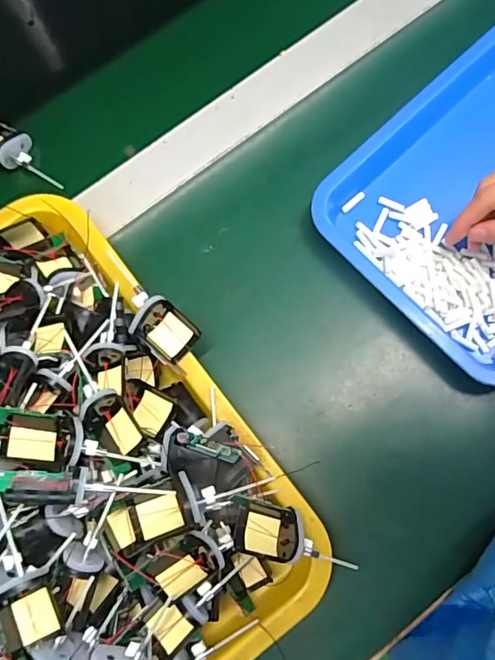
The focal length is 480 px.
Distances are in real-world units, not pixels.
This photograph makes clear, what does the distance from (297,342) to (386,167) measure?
16.9 centimetres

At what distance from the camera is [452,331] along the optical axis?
37.1 cm

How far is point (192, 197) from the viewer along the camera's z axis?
1.406 ft

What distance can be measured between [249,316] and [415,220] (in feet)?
0.54

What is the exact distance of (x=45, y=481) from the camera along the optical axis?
30.5 centimetres

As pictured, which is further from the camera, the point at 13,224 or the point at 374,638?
the point at 13,224

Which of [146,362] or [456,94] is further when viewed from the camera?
[456,94]

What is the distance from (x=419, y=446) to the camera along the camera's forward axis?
375 mm

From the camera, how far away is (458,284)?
37.3 centimetres

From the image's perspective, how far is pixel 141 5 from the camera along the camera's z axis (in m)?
0.77

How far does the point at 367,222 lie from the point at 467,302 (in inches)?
4.32

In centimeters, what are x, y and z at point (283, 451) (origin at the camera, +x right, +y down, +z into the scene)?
(3.0, 10.0, 37.8)

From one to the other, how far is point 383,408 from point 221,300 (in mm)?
166

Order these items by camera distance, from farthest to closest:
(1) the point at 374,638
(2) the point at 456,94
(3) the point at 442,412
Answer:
(2) the point at 456,94 → (3) the point at 442,412 → (1) the point at 374,638

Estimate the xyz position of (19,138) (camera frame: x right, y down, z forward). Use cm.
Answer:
(-19.9, -16.7, 46.9)

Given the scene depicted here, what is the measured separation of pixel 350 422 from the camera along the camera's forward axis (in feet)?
1.27

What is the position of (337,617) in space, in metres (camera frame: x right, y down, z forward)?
(0.066, 0.213, 0.328)

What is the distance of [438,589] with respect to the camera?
0.32 m

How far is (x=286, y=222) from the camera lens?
0.42m

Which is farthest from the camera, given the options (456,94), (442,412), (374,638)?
(456,94)

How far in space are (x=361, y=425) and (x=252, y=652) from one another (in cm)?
18.5

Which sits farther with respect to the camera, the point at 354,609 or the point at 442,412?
the point at 442,412

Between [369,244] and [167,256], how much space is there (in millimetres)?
173
